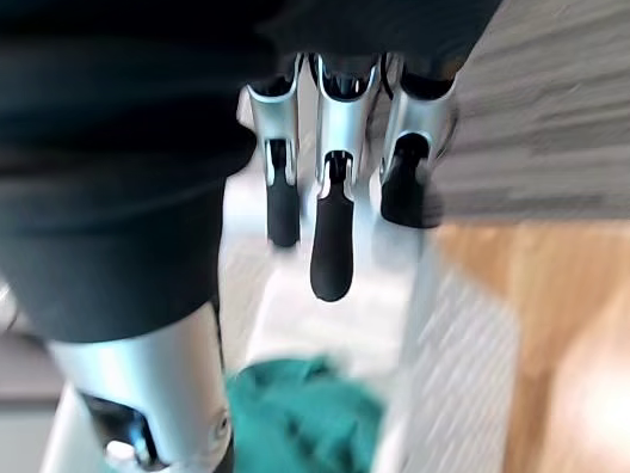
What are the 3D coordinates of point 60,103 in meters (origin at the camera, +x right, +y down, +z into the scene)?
(-0.029, -0.015, 0.041)

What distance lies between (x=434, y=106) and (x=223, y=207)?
0.254 ft

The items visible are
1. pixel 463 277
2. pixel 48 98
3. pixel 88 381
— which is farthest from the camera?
pixel 463 277

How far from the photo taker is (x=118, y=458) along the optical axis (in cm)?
7.1

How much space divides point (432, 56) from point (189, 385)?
0.087m

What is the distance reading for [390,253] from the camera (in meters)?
0.140

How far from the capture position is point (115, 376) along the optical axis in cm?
6.1

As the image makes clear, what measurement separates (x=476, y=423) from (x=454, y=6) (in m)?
0.179

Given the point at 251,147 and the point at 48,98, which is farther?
the point at 251,147

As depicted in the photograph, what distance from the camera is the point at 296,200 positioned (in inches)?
5.86

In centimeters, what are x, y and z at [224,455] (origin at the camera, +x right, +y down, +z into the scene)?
(-2.1, 5.0, 7.9)

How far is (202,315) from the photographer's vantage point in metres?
0.065

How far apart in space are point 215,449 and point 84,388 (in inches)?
1.20

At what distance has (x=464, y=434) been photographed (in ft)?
0.537

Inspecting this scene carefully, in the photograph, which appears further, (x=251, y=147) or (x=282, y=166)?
(x=282, y=166)

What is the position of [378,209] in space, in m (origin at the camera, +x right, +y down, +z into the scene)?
(0.024, -0.010, 0.136)

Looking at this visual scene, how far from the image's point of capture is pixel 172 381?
64 millimetres

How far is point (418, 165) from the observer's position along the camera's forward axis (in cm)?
12.2

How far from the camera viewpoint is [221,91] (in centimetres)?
5.1

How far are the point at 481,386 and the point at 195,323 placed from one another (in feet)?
0.556

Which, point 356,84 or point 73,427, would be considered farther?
point 73,427

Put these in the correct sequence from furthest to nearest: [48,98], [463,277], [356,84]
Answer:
[463,277]
[356,84]
[48,98]
